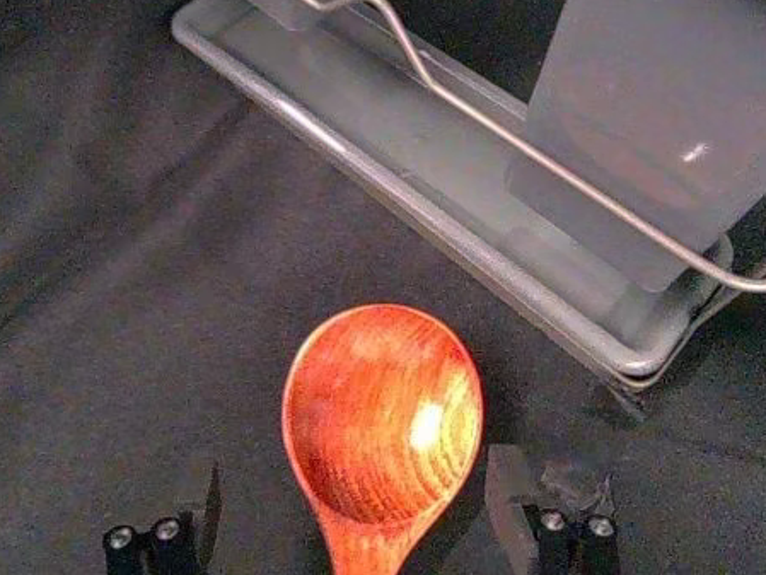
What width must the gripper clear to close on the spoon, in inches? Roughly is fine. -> 2 inches
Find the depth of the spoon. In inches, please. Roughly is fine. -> 8 inches
